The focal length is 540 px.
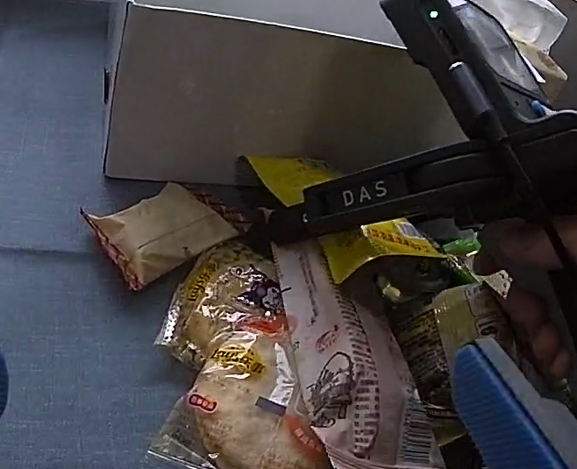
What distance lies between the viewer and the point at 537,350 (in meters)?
0.216

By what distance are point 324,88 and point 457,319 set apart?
150 millimetres

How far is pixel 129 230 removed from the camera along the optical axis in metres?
0.275

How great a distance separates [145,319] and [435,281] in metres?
0.150

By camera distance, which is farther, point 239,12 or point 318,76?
point 239,12

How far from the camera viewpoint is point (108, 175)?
1.041 feet

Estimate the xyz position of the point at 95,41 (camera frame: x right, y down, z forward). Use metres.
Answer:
(-0.161, -0.161, 0.410)

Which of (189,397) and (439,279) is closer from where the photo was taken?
(189,397)

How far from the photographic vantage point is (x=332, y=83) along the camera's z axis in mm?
301

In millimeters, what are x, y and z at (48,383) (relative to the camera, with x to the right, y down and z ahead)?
(-109, 71, 226)

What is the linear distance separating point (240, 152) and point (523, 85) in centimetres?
17.3

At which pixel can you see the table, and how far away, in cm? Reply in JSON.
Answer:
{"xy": [32, 282], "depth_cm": 25.6}

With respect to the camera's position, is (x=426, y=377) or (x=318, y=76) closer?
(x=426, y=377)

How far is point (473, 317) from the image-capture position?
241mm

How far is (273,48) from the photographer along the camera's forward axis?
0.273 m

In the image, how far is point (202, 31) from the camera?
25.5 cm

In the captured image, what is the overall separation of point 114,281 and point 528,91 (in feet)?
0.747

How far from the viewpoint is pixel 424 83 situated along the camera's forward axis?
0.317 m
